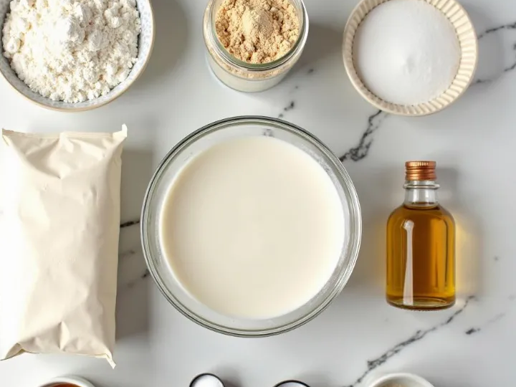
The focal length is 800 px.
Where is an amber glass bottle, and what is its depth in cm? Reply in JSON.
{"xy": [421, 246], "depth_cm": 69.1}
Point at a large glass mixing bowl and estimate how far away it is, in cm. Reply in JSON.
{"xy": [160, 198], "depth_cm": 66.6}
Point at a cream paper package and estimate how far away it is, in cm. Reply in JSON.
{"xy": [60, 244], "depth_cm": 67.3}
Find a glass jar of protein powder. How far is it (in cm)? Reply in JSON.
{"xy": [244, 68], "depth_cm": 63.6}
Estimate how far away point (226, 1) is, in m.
0.66
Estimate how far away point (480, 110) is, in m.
0.72
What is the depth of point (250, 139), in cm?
66.9
